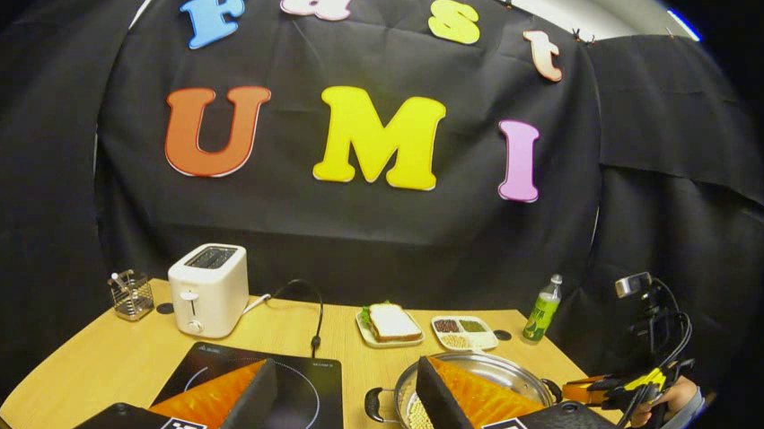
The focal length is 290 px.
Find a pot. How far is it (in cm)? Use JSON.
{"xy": [490, 367], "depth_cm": 43.4}
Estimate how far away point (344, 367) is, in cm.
51.3
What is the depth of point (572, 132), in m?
0.746
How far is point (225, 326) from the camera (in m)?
0.521
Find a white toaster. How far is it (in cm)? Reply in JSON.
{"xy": [207, 273], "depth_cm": 49.3}
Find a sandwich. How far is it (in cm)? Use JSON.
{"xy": [390, 324], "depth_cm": 62.7}
